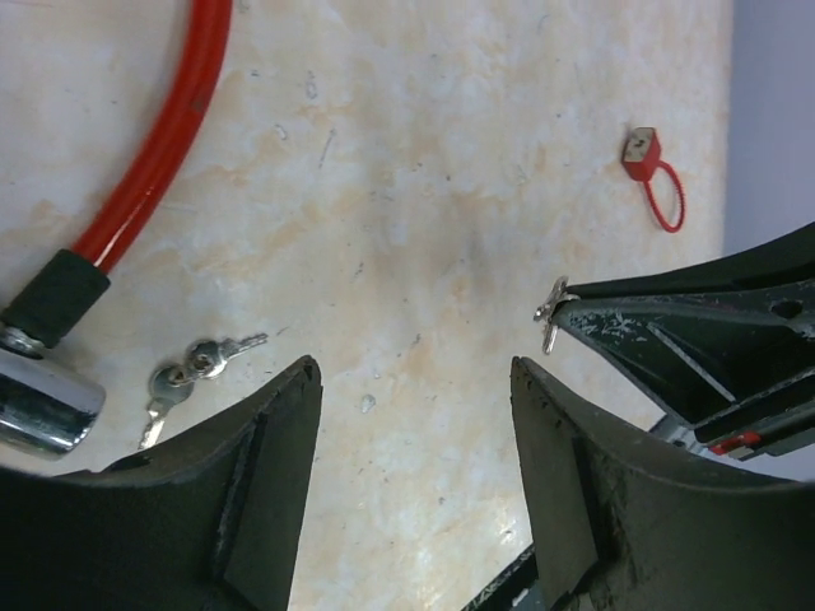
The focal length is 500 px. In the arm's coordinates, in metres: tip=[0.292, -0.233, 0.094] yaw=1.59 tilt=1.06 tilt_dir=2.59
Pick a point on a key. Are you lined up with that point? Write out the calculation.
Key: at (171, 385)
Where the gripper would land if lowered straight down: (285, 345)
Offset right in the image ≈ -0.047 m
Offset up in the image ≈ -0.009 m
Image right, in the arm's axes = (cos(yaw), sin(yaw)) = (cos(1.59), sin(1.59)) = (-0.019, 1.000)
Image up, in the arm's axes = (-sin(yaw), cos(yaw)) = (-1.000, -0.019)
Move = offset right · image right + offset up · image up = -0.047 · (-0.019, 1.000) + (-0.009) · (-1.000, -0.019) = (0.010, -0.047) m
Target = tip + move = (0.292, -0.233) + (0.010, -0.047) = (0.302, -0.280) m
Length of the move = √(0.010² + (-0.047)²) = 0.048 m
Lined up (within 0.02 m)? 0.048 ≥ 0.02, so no
